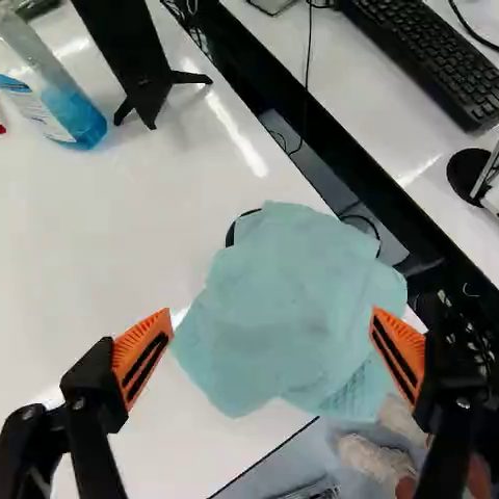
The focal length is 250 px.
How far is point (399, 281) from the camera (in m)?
0.255
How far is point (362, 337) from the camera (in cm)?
23.3
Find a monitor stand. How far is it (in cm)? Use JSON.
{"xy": [139, 62], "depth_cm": 25.1}
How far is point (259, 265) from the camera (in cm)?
24.1
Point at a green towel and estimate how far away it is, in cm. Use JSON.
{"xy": [284, 300], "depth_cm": 23.2}
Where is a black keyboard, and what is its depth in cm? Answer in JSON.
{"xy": [435, 58], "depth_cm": 33.8}
